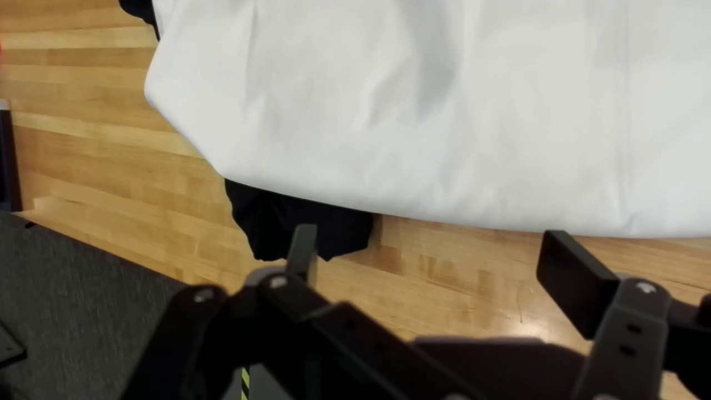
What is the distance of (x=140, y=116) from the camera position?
54.4 cm

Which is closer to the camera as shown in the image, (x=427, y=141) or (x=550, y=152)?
(x=550, y=152)

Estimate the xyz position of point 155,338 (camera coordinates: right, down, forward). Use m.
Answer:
(-0.044, 0.030, 0.090)

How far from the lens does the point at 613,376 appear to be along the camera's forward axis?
0.075 metres

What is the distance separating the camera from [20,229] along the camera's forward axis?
9.545 ft

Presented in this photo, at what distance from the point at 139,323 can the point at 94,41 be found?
7.040 ft

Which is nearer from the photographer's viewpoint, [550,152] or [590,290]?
[590,290]

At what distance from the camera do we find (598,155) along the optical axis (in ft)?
0.912

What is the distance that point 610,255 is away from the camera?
0.996 ft

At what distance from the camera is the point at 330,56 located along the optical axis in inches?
13.47

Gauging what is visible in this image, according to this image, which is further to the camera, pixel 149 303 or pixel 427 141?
pixel 149 303

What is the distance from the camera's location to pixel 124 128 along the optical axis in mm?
566

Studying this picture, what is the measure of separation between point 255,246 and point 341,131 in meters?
0.156

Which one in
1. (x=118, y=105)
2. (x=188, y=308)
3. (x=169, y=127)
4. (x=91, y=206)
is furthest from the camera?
(x=91, y=206)

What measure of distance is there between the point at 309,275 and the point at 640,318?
87 mm

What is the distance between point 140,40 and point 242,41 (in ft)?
0.884

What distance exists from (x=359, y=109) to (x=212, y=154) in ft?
0.440

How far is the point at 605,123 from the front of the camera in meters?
0.280

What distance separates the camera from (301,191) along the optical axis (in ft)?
1.124

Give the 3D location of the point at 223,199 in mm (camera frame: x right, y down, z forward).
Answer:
(-161, -1, 493)

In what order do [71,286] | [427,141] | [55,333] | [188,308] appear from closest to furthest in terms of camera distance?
[188,308]
[427,141]
[71,286]
[55,333]

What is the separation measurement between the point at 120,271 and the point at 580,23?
2.612 meters

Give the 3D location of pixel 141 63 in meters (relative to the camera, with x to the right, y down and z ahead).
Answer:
(-0.277, -0.177, 0.527)
